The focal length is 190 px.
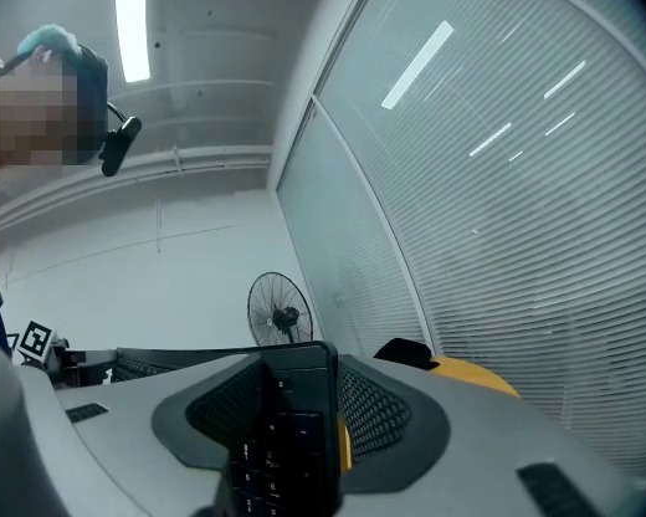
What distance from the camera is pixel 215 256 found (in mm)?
1650

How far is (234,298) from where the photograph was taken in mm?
1573

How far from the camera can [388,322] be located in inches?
37.38

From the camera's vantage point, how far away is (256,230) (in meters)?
1.90

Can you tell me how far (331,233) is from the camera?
4.112 ft

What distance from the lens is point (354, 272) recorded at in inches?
44.01

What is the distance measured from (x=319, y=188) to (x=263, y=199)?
3.568 ft

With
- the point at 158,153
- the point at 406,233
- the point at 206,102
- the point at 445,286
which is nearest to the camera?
the point at 445,286

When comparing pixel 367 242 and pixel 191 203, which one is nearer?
pixel 367 242

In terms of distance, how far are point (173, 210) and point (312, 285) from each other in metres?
1.70

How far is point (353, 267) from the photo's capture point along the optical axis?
3.682 feet

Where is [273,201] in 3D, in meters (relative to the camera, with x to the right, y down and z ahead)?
(-0.540, -0.633, 1.990)

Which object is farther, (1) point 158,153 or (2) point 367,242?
(1) point 158,153

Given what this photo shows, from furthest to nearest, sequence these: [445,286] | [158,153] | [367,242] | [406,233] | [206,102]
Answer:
[206,102]
[158,153]
[367,242]
[406,233]
[445,286]

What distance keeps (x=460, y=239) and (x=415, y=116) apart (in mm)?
497

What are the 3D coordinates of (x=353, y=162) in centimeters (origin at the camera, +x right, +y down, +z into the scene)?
(16.8, -51.1, 93.5)

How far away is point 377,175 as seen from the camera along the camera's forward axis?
84.1cm

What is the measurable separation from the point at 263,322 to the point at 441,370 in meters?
1.30

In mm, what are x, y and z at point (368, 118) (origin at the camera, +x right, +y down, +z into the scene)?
(230, -675, 783)

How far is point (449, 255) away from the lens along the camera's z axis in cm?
63.3

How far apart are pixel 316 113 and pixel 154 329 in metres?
2.17

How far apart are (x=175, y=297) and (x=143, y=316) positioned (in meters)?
0.36

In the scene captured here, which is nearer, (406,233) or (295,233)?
(406,233)
